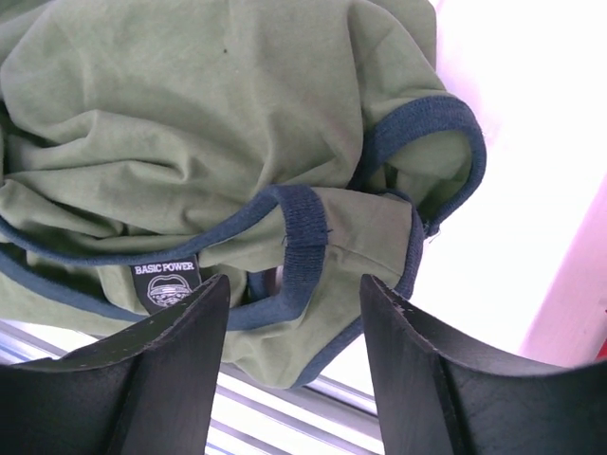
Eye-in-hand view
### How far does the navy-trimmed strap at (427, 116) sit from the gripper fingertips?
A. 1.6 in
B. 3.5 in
B

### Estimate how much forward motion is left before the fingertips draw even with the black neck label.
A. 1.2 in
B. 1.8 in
A

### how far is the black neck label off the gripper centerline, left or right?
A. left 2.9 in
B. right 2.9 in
A

